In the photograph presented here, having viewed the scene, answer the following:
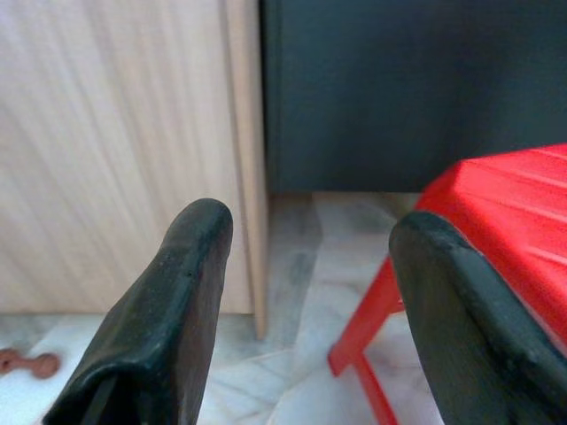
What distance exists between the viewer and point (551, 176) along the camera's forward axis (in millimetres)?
295

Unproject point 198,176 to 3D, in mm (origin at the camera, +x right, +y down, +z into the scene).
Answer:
(-91, -35, 381)

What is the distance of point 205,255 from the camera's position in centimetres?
7.5

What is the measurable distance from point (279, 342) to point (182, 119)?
0.46 meters

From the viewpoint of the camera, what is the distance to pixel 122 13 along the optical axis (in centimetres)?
27.4

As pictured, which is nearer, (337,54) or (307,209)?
(337,54)

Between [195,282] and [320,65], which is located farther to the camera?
[320,65]

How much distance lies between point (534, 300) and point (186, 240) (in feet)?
0.77

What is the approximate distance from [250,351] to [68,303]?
0.31 metres

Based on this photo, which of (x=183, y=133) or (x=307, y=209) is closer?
(x=183, y=133)

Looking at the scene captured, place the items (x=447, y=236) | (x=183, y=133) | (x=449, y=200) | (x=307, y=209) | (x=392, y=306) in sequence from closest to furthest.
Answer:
(x=447, y=236)
(x=449, y=200)
(x=183, y=133)
(x=392, y=306)
(x=307, y=209)

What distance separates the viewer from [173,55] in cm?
29.4

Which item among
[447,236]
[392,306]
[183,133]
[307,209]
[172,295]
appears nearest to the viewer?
[172,295]

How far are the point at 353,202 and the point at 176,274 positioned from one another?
0.87 m

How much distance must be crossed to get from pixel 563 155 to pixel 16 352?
799 mm

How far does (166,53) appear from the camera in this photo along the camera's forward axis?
29.4 centimetres

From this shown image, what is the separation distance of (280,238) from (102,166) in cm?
50.0

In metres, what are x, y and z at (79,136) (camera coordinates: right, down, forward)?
(-0.200, -0.071, 0.351)

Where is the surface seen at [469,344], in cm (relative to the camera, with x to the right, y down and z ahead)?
(3.4, 2.4, 6.4)

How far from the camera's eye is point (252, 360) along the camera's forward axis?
0.62 metres

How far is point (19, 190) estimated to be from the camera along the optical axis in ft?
1.33

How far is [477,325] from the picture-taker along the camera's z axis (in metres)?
0.06

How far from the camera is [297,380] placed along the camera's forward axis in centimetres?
59.6
